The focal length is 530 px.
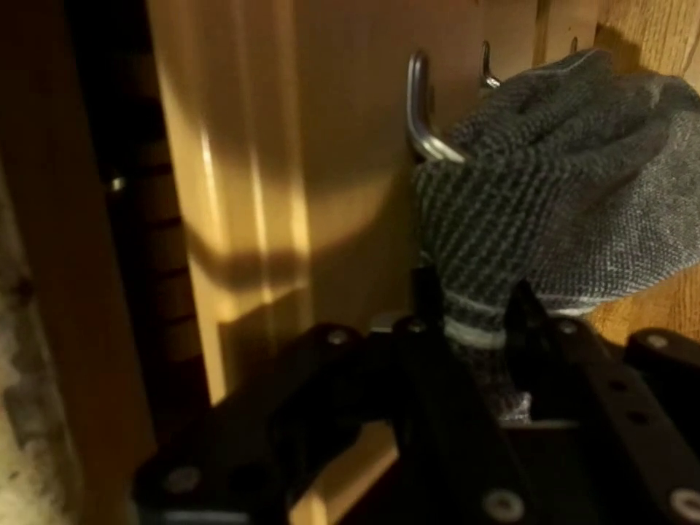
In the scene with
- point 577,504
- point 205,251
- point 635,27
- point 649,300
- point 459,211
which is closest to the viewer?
point 577,504

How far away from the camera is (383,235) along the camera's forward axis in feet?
0.533

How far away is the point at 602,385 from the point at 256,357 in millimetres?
80

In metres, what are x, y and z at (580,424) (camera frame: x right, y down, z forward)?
(0.042, 0.030, 0.097)

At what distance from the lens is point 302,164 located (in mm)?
131

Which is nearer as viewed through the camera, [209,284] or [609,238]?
[209,284]

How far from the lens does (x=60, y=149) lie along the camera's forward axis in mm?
120

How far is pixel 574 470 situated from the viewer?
85mm

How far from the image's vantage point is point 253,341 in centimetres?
13.4

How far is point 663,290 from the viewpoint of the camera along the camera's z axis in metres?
0.869

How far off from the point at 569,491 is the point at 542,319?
0.192 ft

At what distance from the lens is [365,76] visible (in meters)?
0.145

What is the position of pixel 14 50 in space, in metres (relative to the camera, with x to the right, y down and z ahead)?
(-0.064, -0.040, 0.105)

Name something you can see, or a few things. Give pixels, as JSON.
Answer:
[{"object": "grey towel", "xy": [601, 189]}]

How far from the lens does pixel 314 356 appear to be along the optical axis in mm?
114

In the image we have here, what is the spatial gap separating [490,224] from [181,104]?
84mm

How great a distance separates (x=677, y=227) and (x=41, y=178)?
0.186m

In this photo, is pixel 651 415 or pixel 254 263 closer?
pixel 651 415
